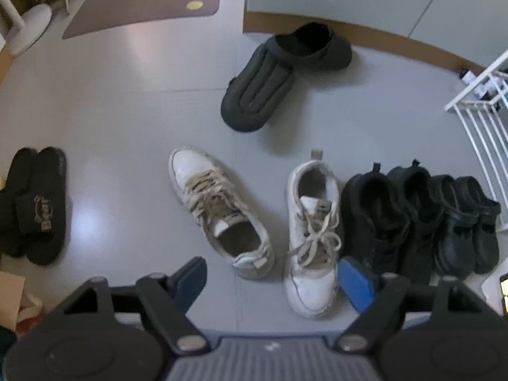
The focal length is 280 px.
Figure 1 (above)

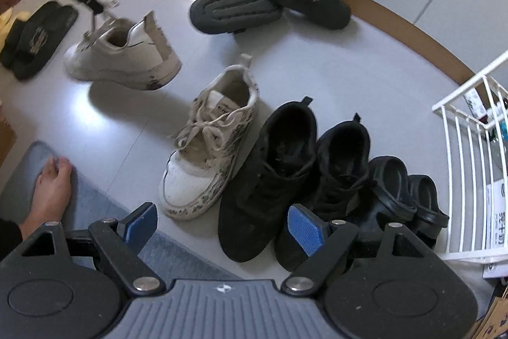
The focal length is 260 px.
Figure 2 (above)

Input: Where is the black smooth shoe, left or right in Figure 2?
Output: right
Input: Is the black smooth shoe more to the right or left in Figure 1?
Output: right
